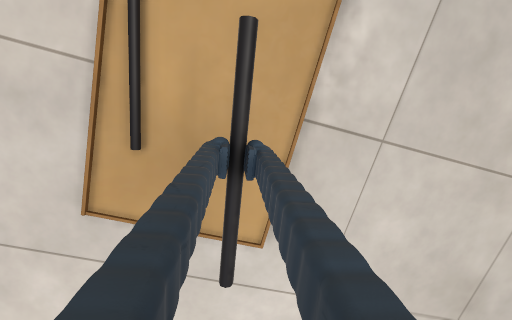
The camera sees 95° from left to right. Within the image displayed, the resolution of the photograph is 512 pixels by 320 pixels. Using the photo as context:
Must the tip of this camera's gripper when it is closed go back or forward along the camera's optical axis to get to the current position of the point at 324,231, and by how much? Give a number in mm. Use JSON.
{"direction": "back", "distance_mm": 194}

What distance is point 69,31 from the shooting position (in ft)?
1.417

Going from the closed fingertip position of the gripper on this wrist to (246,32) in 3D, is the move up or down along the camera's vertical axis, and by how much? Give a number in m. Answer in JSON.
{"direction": "up", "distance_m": 0.139}

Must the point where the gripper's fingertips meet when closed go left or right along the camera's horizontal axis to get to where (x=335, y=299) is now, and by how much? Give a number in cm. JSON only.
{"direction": "right", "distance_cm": 4.9}

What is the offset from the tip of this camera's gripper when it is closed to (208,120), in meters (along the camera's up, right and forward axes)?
(0.076, -0.070, 0.166)

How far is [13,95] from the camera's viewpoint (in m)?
0.455

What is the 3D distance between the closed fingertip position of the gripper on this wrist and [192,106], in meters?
0.212

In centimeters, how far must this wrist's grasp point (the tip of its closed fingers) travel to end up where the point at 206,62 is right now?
23.6

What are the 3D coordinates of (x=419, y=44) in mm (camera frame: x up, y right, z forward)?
(236, 334, 479)

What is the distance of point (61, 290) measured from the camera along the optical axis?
1.906 feet

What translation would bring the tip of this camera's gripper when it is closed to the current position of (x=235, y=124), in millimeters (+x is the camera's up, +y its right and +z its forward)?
(41, -1, -14)

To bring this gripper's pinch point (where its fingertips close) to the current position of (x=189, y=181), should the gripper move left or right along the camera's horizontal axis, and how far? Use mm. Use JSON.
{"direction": "left", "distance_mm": 20}

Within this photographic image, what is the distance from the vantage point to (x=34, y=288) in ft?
1.885

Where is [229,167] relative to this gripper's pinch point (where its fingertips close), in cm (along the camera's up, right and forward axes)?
(-1.2, -1.0, 0.1)

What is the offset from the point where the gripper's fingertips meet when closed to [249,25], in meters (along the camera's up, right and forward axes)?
(0.146, 0.017, -0.043)

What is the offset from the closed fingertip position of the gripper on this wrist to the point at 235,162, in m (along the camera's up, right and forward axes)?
(-0.006, -0.002, -0.004)

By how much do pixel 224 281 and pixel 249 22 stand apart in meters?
0.343

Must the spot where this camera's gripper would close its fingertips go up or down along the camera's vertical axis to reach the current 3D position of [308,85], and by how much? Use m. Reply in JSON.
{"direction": "up", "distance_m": 0.144}
